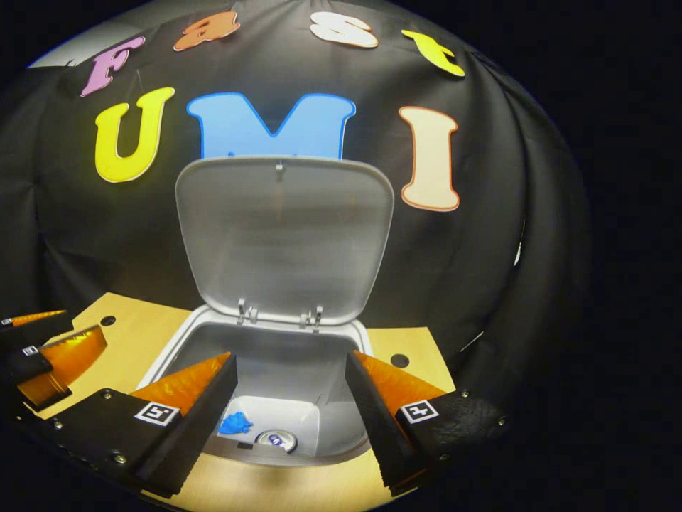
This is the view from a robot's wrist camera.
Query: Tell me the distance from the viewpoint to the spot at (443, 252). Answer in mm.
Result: 580
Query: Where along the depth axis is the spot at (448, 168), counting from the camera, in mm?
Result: 489
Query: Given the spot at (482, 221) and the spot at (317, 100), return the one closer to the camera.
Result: spot at (317, 100)
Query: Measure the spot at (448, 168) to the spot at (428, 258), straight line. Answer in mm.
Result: 267
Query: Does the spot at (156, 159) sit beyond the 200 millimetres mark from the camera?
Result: Yes
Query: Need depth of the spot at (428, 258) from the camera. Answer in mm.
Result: 578
